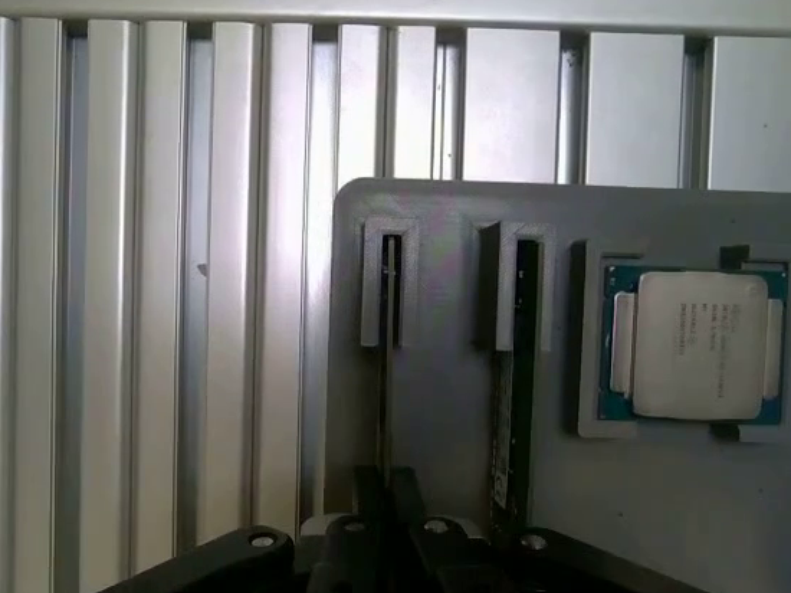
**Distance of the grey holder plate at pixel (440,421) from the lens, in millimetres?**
172 mm.

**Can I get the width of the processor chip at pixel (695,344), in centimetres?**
About 3.7 cm across.

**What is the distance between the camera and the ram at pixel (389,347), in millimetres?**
Approximately 155 mm.

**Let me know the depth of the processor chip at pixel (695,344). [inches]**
6.2 in.

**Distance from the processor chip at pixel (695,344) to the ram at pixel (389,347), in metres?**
Just about 0.087 m.

